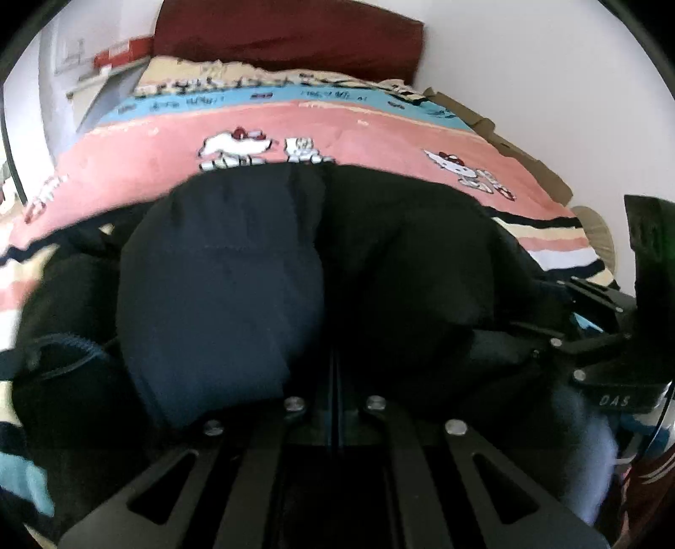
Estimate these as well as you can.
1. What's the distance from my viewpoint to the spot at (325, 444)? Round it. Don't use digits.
six centimetres
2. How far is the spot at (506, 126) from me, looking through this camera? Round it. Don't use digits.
seventy-five centimetres
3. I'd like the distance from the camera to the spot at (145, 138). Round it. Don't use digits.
thirty-eight centimetres
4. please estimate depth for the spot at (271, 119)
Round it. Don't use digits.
fifty-one centimetres
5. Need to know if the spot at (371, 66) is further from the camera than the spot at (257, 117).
yes
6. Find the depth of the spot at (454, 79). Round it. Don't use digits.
ninety-one centimetres
